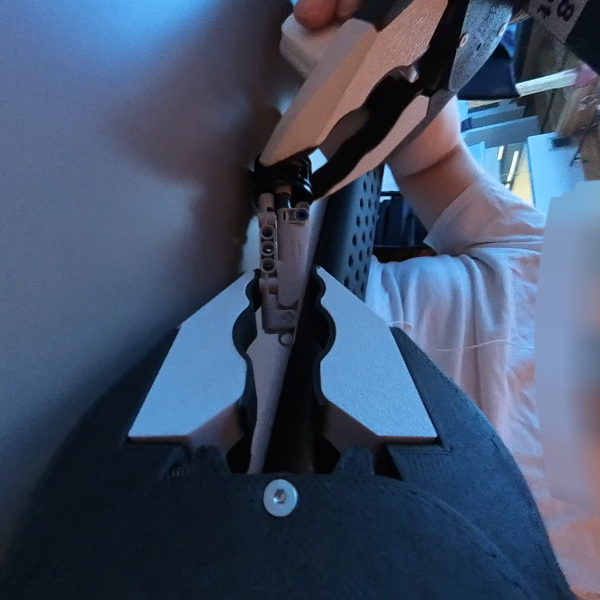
3D dist the spot at pixel 158,446 to the spot at pixel 524,408 = 33 centimeters
d(the spot at pixel 77,263, the spot at pixel 403,41) = 15 centimeters
range to the spot at pixel 77,263 = 8 centimeters
closer to camera (the spot at pixel 524,408 vs the spot at pixel 94,78) = The spot at pixel 94,78
the spot at pixel 84,380 camera range = 8 centimeters
